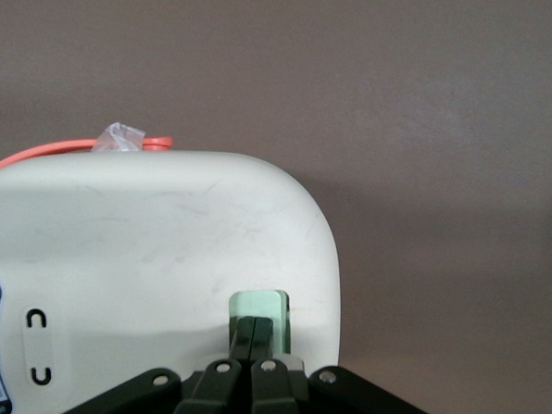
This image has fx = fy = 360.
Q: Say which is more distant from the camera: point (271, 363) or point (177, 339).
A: point (177, 339)
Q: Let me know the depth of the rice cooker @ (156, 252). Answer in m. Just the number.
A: 0.147
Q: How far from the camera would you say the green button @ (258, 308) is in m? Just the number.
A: 0.150
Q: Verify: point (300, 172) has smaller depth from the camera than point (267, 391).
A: Nope
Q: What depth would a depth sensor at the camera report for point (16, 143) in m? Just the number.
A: 0.317
